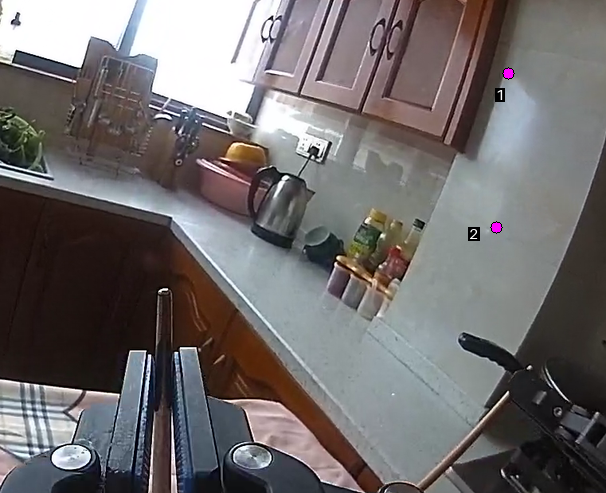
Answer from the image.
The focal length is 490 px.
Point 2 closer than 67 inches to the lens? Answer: yep
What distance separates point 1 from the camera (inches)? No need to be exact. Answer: around 38 inches
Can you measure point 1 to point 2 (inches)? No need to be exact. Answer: around 13 inches
